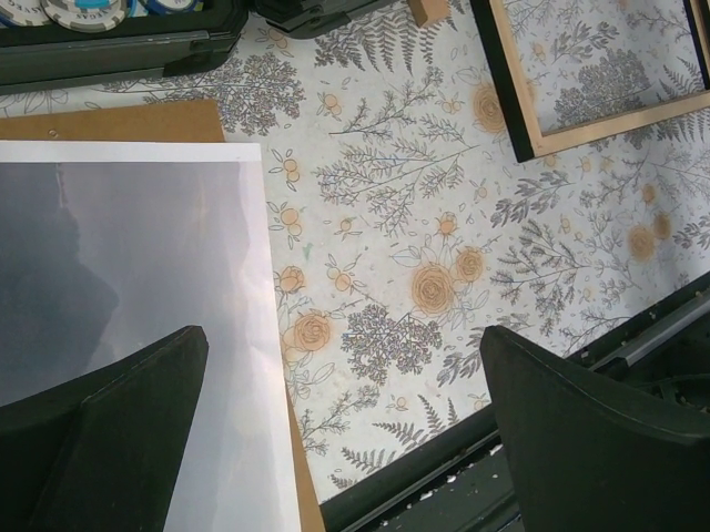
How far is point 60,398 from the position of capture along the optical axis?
0.085m

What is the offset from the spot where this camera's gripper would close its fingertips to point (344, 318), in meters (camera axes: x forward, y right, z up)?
(0.196, -0.005, -0.018)

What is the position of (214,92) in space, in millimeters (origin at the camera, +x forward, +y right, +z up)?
(320, -94, 116)

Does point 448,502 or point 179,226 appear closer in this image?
point 179,226

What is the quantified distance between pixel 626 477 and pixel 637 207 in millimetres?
494

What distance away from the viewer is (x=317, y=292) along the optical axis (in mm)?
339

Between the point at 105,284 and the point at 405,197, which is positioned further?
the point at 405,197

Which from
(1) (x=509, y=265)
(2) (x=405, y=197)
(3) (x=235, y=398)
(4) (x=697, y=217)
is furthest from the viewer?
(4) (x=697, y=217)

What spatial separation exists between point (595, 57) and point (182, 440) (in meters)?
0.523

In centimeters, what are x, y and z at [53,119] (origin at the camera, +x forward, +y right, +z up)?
(27.6, -17.6, 8.6)

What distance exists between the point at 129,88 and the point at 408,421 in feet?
0.984

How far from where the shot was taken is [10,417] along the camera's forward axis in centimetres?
7.5

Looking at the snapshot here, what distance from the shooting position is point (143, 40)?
255 mm

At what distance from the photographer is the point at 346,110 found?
359mm

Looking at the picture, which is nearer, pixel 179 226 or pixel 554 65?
pixel 179 226

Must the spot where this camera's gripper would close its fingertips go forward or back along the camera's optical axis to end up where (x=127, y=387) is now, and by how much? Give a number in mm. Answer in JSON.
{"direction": "back", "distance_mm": 55}

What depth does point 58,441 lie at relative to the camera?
7.2cm

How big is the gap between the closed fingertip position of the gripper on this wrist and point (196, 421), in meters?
0.190

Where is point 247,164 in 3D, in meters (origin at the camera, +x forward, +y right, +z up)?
(0.319, -0.071, 0.068)

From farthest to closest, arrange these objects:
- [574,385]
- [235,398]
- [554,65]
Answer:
1. [554,65]
2. [235,398]
3. [574,385]

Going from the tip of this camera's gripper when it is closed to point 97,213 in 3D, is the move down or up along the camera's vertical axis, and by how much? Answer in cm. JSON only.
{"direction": "up", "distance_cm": 5.2}

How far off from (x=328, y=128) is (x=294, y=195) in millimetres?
59

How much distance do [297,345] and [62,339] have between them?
142 mm

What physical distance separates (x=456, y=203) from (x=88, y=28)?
27.7 cm

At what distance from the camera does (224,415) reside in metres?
0.301

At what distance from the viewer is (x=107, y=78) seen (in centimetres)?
28.3

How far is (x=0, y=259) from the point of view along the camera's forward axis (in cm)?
25.9
